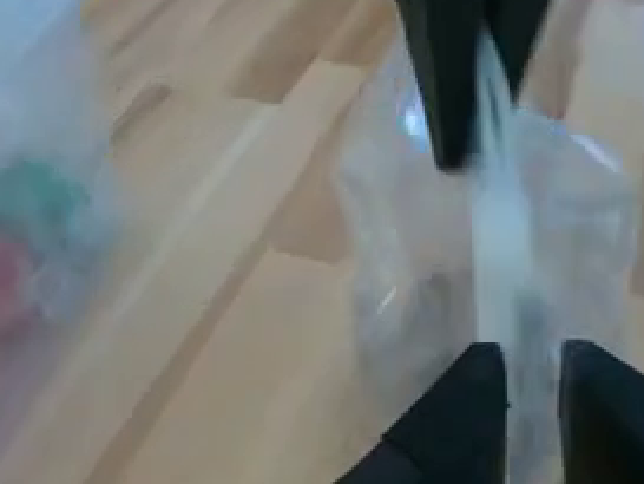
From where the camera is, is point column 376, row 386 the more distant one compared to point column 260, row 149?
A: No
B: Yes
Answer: A
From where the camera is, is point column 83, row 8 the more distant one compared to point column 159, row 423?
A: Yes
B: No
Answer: A
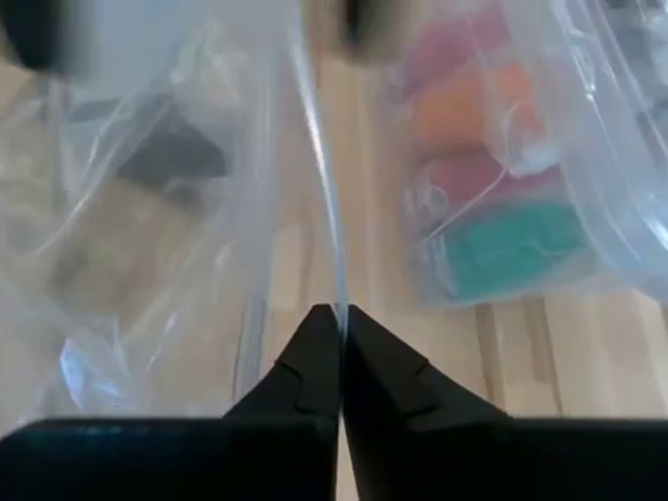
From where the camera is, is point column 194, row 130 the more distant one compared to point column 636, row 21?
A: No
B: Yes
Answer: B
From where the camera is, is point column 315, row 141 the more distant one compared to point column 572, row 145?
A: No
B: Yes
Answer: B
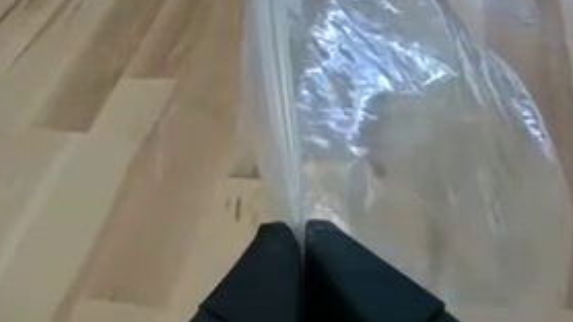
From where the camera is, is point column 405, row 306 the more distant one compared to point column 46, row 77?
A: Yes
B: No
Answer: B
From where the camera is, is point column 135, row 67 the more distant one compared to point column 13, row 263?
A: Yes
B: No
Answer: A
